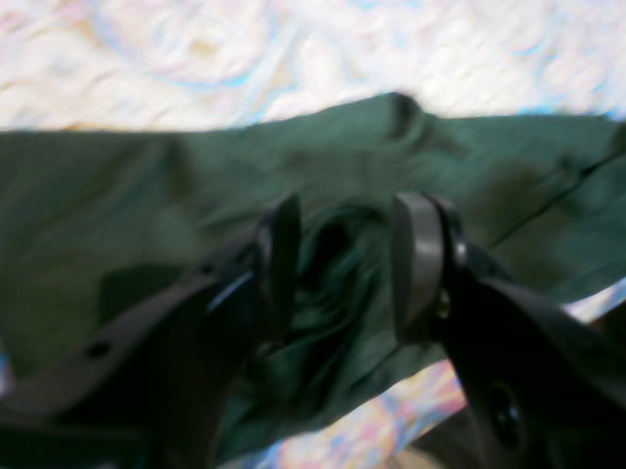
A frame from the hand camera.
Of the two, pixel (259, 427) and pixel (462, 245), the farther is pixel (259, 427).
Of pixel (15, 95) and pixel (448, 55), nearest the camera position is pixel (15, 95).
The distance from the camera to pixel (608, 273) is 27.2 cm.
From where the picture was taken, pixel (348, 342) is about 19.8 cm away.
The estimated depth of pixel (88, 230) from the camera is 17.5 cm.
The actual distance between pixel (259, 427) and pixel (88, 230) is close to 12.7 cm.
